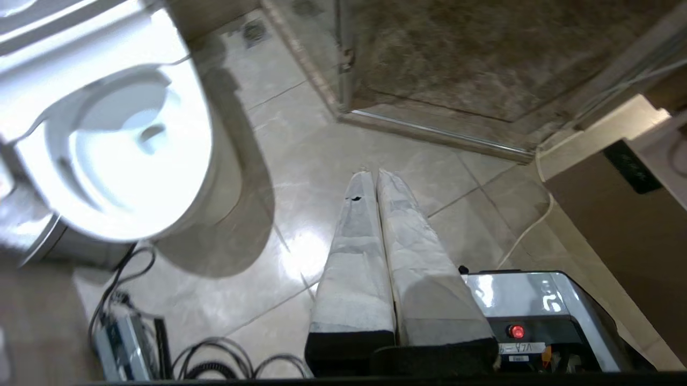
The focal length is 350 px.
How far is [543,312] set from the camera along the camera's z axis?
2.332ft

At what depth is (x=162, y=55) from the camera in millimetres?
699

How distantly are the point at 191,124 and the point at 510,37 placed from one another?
41.89 inches

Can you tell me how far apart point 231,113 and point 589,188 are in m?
0.996

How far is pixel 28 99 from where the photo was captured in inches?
25.47

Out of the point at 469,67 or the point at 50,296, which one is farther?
the point at 469,67

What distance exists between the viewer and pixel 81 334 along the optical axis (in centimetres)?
95.5

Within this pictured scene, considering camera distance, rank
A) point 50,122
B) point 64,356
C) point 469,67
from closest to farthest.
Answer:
point 50,122 → point 64,356 → point 469,67

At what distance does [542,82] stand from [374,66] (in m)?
0.543

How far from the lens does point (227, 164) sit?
3.100 ft

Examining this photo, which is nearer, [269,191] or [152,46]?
[152,46]

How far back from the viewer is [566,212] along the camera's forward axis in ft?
2.687

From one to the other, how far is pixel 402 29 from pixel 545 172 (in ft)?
2.155

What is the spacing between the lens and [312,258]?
1000mm

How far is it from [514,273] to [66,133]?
980 mm

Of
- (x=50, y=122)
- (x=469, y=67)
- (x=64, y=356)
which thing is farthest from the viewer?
(x=469, y=67)

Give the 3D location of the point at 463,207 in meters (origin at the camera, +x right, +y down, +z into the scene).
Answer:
(0.353, 0.026, 1.030)

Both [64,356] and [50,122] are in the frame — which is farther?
[64,356]

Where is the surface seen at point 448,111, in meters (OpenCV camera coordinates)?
(0.328, -0.275, 1.097)

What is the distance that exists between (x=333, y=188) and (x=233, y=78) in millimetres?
516

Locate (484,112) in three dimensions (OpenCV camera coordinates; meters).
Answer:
(0.440, -0.272, 1.093)

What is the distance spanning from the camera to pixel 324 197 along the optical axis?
3.438 feet

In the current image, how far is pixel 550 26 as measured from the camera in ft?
3.868
